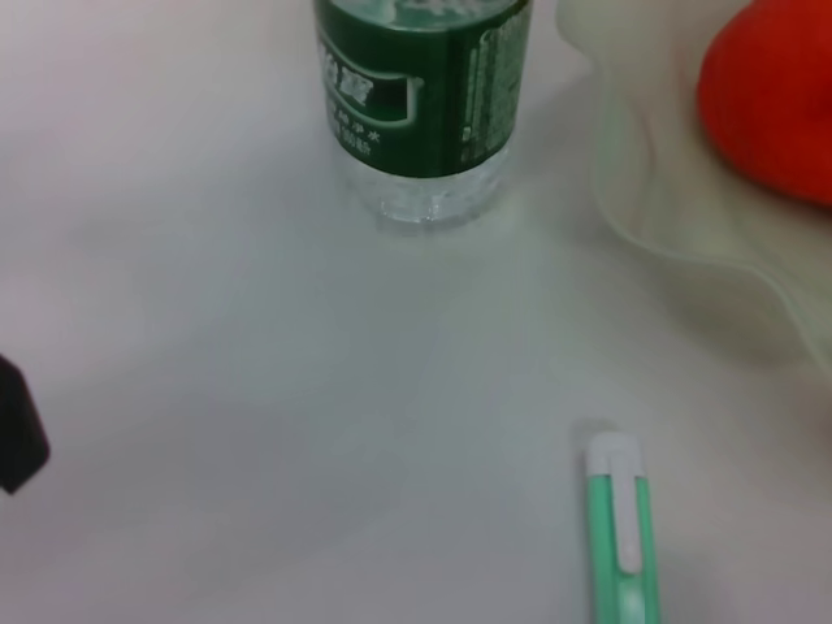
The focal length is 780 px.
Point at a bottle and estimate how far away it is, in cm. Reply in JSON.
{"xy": [423, 74], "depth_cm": 20.0}
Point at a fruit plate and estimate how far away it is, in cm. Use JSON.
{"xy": [741, 254], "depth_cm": 25.4}
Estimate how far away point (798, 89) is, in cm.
23.0
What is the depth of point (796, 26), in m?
0.226
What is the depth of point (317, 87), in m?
0.290
